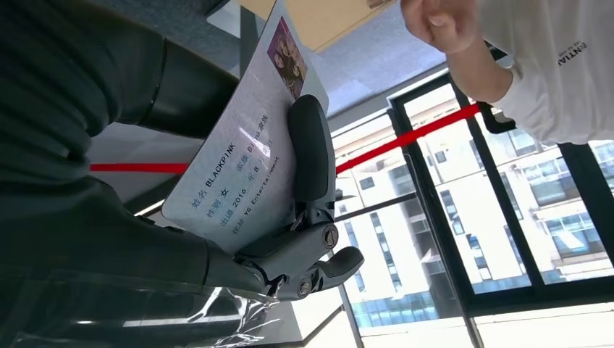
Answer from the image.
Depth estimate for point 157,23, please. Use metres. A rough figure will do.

1.33

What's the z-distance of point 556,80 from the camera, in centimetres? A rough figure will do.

70

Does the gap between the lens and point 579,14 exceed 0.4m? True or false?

true

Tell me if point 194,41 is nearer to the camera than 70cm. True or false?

false

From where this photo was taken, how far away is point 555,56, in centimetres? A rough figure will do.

69

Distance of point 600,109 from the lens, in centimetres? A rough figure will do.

68

